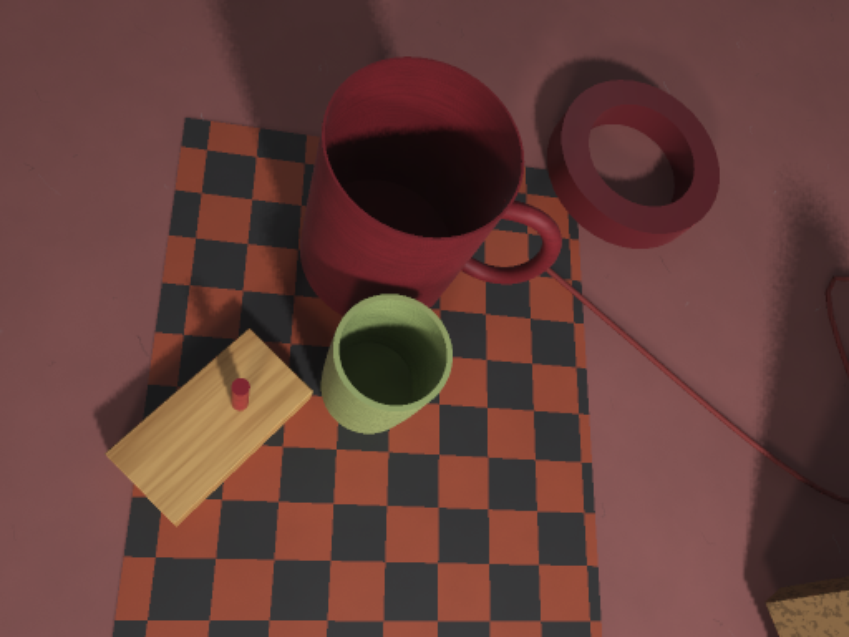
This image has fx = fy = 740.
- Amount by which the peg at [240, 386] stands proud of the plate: 3.5 centimeters
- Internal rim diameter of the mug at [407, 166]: 9.1 centimeters
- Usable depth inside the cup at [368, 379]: 6.6 centimeters
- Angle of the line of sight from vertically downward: 23 deg
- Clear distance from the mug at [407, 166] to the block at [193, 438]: 4.5 centimeters
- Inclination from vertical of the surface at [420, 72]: 0 deg
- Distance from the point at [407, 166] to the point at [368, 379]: 12.6 centimeters
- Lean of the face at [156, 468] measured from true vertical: 90 deg
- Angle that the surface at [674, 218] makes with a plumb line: 90 deg
